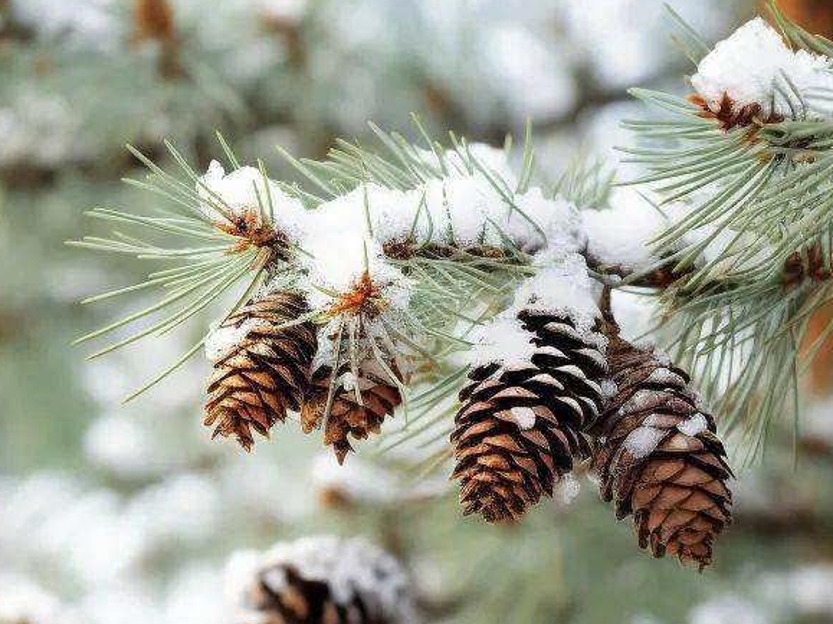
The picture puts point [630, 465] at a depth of 40.4 cm.
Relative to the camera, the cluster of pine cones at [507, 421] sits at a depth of 38.4 cm.
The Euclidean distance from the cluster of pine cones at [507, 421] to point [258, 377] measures 6.8 cm.
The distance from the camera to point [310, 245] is 41.0 cm.
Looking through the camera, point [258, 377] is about 38.6 cm away.
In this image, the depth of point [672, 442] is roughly 39.6 cm.
